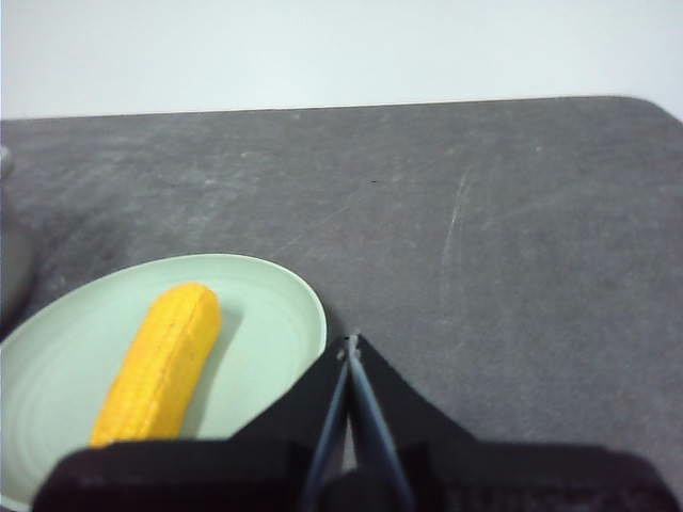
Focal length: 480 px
Operator: Find the distance between the yellow-orange corn at <161, 364> and the camera. Answer in centimetres.
Robot: Approx. 25.3 centimetres
Operator: The pale-green plate at <272, 309> is how far from the camera? Answer in centimetres.
Robot: Approx. 33.5 centimetres
Operator: Camera distance of the spot at <66, 447>? Answer in centimetres.
Robot: Approx. 25.7 centimetres
Operator: Checking: how far is the spot at <654, 24> from my camera right now? Answer in centimetres.
Robot: Approx. 65.8 centimetres
Operator: From the camera, how far is the spot at <462, 273>? Answer in centimetres.
Robot: Approx. 36.7 centimetres
Operator: Estimate the distance that separates the pale-green plate at <272, 309> and the yellow-orange corn at <161, 364>. Answer in centimetres.
Robot: Approx. 9.5 centimetres
Operator: How much is the distance from the spot at <266, 420> to the spot at <654, 24>? Answer in centimetres.
Robot: Approx. 79.7 centimetres
Operator: Judging from the image, how far is the spot at <106, 331> from the spot at <181, 159>? Answer in centimetres.
Robot: Approx. 33.7 centimetres
